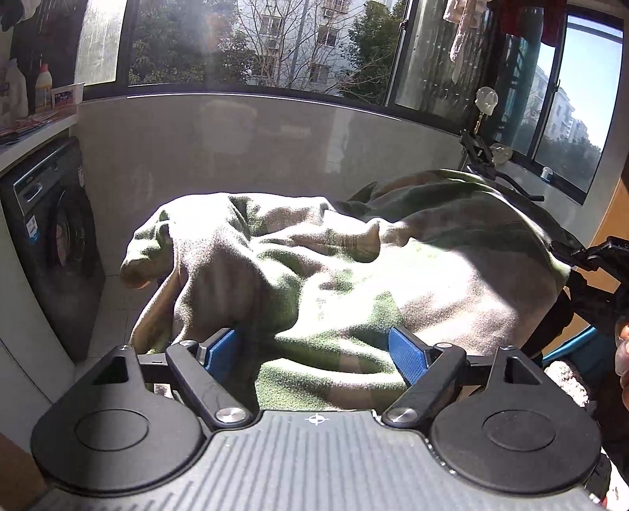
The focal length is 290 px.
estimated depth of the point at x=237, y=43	4 ft
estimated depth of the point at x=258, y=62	4 ft
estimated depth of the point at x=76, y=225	3 ft
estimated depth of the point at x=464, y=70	5 ft
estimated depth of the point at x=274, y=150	5 ft
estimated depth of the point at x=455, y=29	4 ft
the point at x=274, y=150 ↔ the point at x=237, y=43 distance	2 ft
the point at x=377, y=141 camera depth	5 ft
